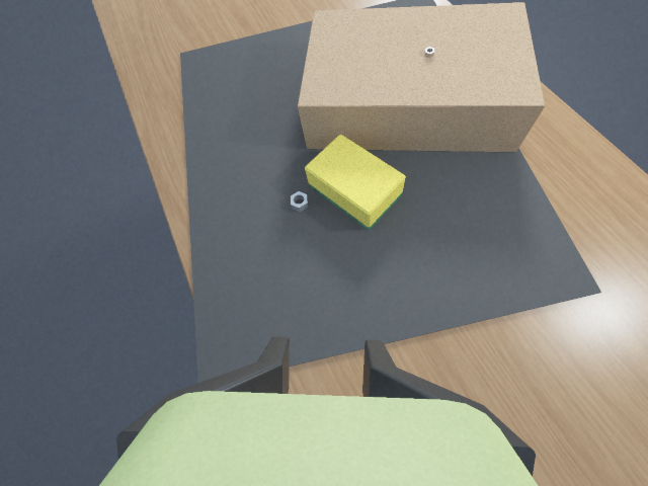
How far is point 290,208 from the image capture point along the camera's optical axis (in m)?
0.407

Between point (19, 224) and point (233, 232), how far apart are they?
1.545 metres

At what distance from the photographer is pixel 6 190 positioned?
1.509m

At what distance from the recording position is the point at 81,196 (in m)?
1.452

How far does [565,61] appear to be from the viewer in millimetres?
1474

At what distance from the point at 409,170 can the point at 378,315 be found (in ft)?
0.583

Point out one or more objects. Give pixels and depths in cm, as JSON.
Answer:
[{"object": "sponge", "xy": [354, 180], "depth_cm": 36.8}, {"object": "nut", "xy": [296, 198], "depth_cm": 40.6}, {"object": "box", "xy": [415, 91], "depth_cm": 36.4}]

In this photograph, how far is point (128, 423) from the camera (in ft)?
3.514

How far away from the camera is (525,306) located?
334 millimetres

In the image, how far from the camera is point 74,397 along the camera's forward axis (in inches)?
44.12

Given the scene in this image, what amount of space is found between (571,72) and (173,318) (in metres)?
1.856

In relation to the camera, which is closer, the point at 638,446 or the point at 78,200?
the point at 638,446

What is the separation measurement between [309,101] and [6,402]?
1.450 metres

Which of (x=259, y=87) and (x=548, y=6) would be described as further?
(x=548, y=6)

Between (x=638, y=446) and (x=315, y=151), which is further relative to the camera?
(x=315, y=151)

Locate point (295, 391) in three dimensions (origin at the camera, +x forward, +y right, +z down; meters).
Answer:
(0.328, -0.027, 0.141)

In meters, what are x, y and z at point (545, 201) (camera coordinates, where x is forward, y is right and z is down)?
(0.376, 0.241, -0.045)

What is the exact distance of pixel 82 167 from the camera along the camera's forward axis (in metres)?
1.517
